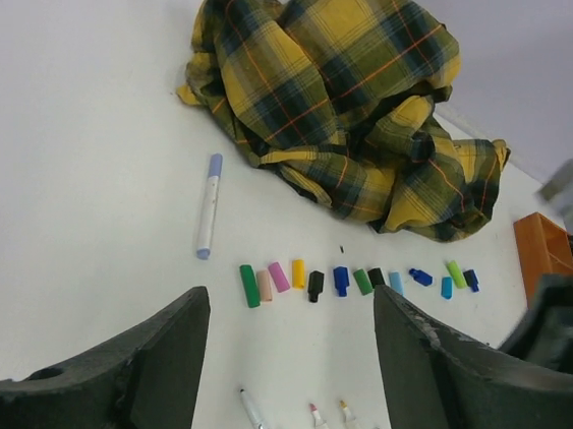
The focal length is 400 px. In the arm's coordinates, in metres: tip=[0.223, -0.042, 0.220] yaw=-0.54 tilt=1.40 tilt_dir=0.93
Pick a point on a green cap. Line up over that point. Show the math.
Green cap: pixel (247, 277)
Spot straight below the gripper: (151, 379)
Error right in the image ≈ 0.073 m
Error up in the image ≈ 0.101 m
Image right, in the arm's axes = (cos(yaw), sin(yaw)) = (cos(-0.54), sin(-0.54)) = (0.858, -0.514)
Image up, in the arm's axes = (-sin(yaw), cos(yaw)) = (0.514, 0.858)
Move = error right · image right + error up · image up = 0.073 · (0.858, -0.514) + 0.101 · (0.514, 0.858) = (0.115, 0.049) m
Goal = tip + move = (0.223, -0.042) + (0.115, 0.049) = (0.338, 0.007) m
Length of the move = √(0.115² + 0.049²) = 0.125 m
Already lined up (within 0.02 m)? 0.125 ≥ 0.02, so no
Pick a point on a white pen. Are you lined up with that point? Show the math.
White pen: pixel (252, 416)
Spot straight below the gripper: (151, 379)
Error right in the image ≈ 0.090 m
Error up in the image ≈ -0.023 m
Image right, in the arm's axes = (cos(yaw), sin(yaw)) = (cos(-0.54), sin(-0.54)) = (0.858, -0.514)
Image up, in the arm's axes = (-sin(yaw), cos(yaw)) = (0.514, 0.858)
Move = error right · image right + error up · image up = 0.090 · (0.858, -0.514) + (-0.023) · (0.514, 0.858) = (0.065, -0.066) m
Goal = tip + move = (0.223, -0.042) + (0.065, -0.066) = (0.288, -0.108) m
Length of the move = √(0.065² + (-0.066)²) = 0.093 m
Lined up (within 0.02 m)? 0.093 ≥ 0.02, so no
